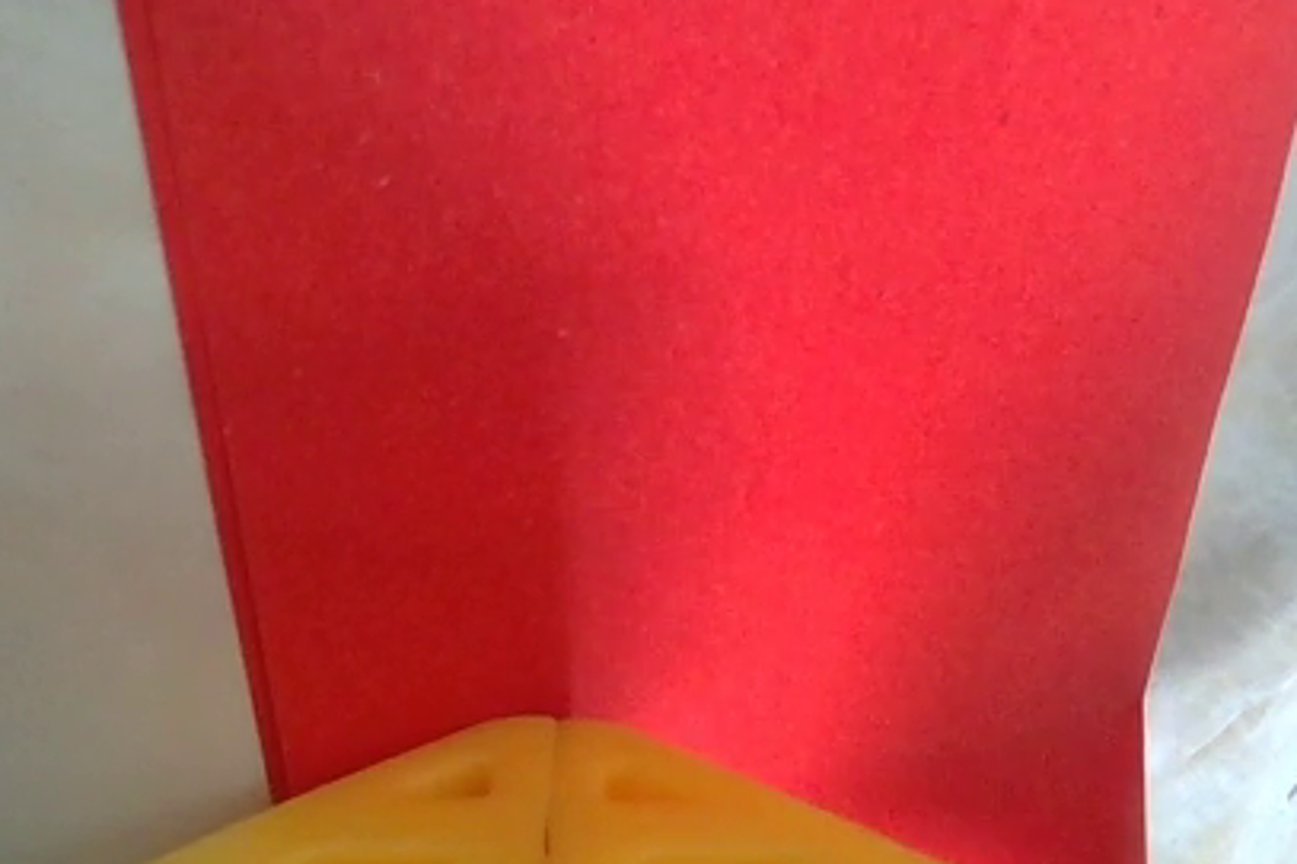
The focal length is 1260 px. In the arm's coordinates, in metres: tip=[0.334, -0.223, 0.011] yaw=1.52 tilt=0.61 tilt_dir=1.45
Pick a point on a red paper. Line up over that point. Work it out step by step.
Red paper: pixel (718, 170)
Spot straight below the gripper: (542, 774)
Error right in the image ≈ 0.012 m
Error up in the image ≈ 0.046 m
Image right, in the arm's axes = (cos(yaw), sin(yaw)) = (cos(1.52), sin(1.52)) = (0.051, 0.999)
Image up, in the arm's axes = (-sin(yaw), cos(yaw)) = (-0.999, 0.051)
Move = error right × image right + error up × image up = 0.012 × (0.051, 0.999) + 0.046 × (-0.999, 0.051) = (-0.045, 0.014) m
Target = tip + move = (0.334, -0.223) + (-0.045, 0.014) = (0.289, -0.209) m
Length of the move = √((-0.045)² + 0.014²) = 0.047 m
Lined up to begin with (within 0.02 m)? 0.047 ≥ 0.02, so no
